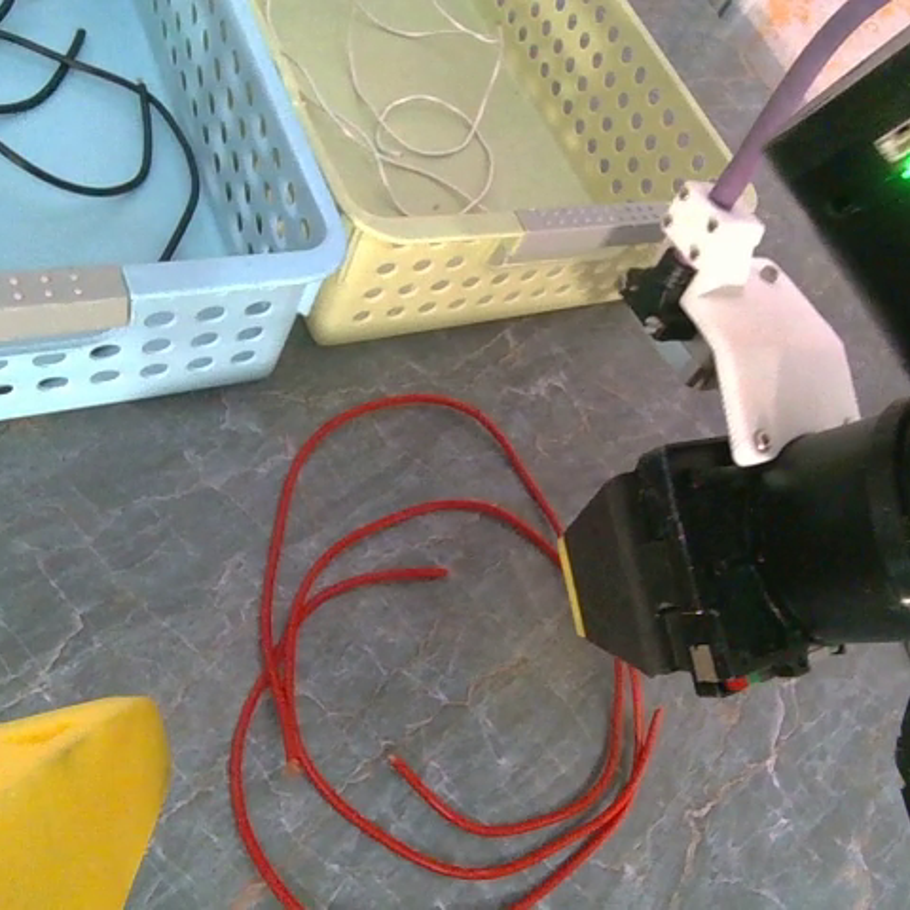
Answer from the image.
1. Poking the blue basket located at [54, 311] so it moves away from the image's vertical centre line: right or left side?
Right.
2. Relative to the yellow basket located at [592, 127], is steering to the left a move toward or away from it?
Away from.
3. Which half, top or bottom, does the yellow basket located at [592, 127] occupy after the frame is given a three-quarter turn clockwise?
Top.
